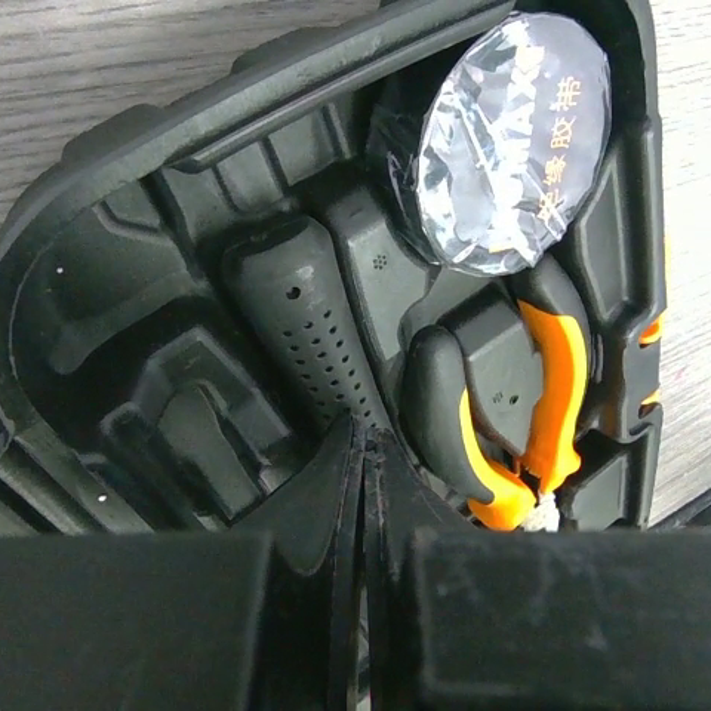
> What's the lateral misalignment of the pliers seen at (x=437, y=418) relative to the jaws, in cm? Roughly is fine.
right by 2 cm
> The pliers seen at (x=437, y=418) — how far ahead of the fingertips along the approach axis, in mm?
9 mm
